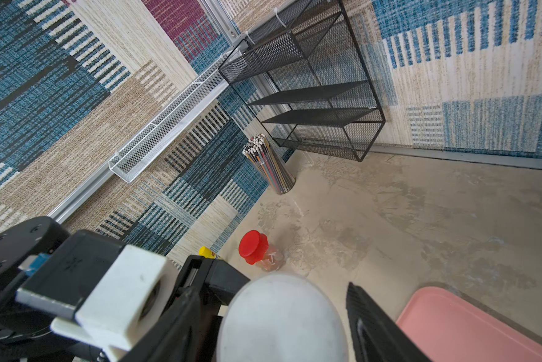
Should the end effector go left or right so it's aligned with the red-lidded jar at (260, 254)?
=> Should be left.
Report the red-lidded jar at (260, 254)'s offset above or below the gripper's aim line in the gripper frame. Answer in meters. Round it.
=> You'd move 0.26 m down.
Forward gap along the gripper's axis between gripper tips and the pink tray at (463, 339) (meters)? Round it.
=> 0.10 m or so.
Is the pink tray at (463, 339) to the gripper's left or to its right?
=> Hmm, right.
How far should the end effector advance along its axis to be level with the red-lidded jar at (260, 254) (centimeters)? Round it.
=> Roughly 29 cm ahead of the tips.
